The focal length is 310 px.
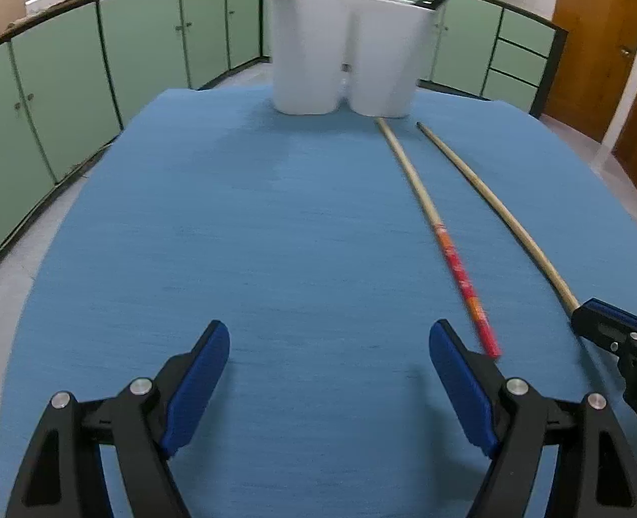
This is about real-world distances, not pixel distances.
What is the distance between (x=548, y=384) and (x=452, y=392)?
8.3 cm

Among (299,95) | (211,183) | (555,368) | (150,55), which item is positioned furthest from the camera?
(150,55)

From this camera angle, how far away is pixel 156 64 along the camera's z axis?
1156mm

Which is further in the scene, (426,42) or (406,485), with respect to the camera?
(426,42)

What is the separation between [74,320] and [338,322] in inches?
5.92

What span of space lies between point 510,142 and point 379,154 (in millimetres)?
181

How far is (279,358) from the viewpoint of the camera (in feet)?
0.435

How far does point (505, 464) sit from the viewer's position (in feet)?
0.152

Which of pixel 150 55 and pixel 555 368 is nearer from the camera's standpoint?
pixel 555 368

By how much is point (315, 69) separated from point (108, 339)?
257 mm

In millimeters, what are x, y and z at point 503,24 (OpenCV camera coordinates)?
(1131, -1438, 1234)

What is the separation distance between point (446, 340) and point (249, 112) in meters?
0.280

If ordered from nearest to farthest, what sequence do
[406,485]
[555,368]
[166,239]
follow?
1. [406,485]
2. [555,368]
3. [166,239]

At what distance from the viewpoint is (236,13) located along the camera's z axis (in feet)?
4.975

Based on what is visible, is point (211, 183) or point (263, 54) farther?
point (263, 54)

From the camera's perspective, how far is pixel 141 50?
1.029m

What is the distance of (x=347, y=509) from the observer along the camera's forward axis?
90mm

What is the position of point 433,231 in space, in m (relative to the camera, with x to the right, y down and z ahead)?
(0.073, -0.017, 0.186)

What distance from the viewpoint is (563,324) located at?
141mm

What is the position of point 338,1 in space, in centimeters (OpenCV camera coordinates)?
(1.4, -20.3, 18.2)

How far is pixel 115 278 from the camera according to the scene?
0.506 ft

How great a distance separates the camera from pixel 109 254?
165mm

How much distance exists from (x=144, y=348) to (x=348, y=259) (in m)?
0.118
